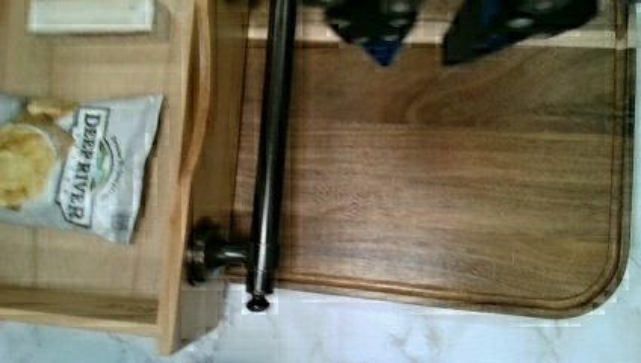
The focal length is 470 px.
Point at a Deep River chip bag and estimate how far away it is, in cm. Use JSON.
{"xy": [74, 147], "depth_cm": 39.1}
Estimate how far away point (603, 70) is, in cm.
37.9
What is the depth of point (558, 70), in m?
0.385
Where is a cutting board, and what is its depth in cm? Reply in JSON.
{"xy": [457, 183], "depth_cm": 38.8}
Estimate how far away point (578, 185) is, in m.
0.374
